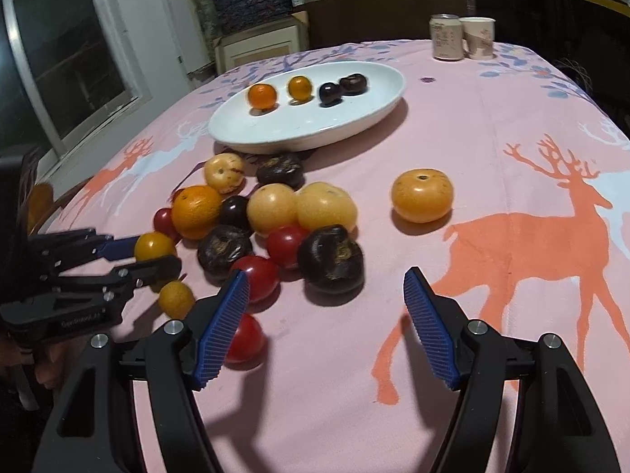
Q: What is the depth value of the pink deer-print cloth?
A: 15.4 cm
Q: Does the orange persimmon measure less than 10 cm from side to side? Answer yes or no.
A: yes
Q: The orange persimmon — depth?
A: 17.2 cm
